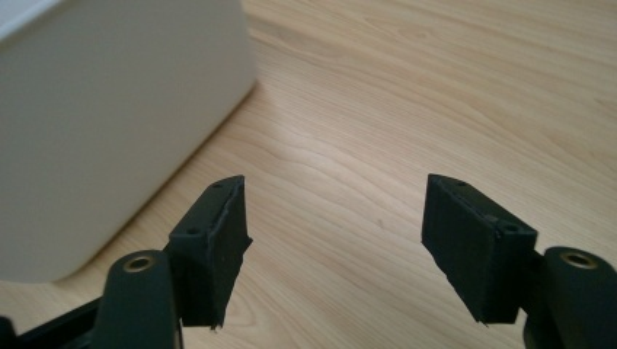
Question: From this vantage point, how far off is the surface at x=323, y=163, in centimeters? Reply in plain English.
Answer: The range from the camera to the surface at x=323, y=163 is 25.4 centimeters.

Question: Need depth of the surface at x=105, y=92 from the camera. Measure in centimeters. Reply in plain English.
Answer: Looking through the camera, the surface at x=105, y=92 is about 16.9 centimeters away.

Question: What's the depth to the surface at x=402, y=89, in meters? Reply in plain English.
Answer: The surface at x=402, y=89 appears at a camera distance of 0.283 meters.

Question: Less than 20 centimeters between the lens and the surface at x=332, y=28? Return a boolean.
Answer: False

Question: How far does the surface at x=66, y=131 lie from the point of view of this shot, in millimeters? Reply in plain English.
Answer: The distance between the lens and the surface at x=66, y=131 is 161 millimeters.

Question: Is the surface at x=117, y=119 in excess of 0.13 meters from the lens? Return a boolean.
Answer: True

